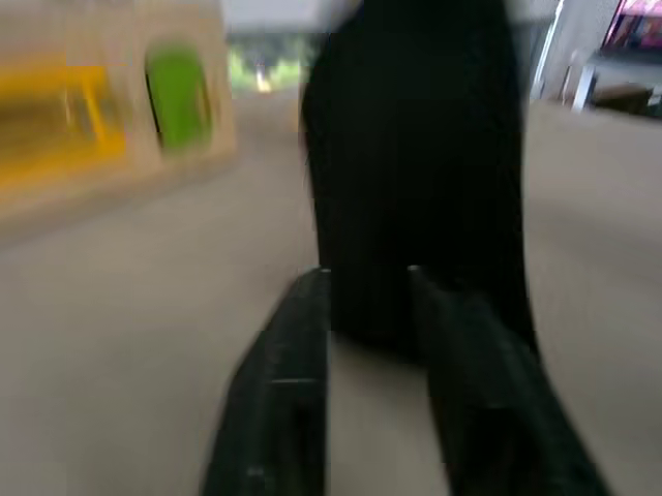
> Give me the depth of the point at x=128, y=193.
Roughly 316 millimeters.
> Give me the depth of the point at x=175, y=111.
Roughly 313 millimeters.
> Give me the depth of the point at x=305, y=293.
Roughly 82 millimeters.
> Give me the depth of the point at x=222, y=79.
Roughly 328 millimeters.
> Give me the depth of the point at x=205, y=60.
Roughly 313 millimeters.
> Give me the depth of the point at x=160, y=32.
Roughly 286 millimeters.
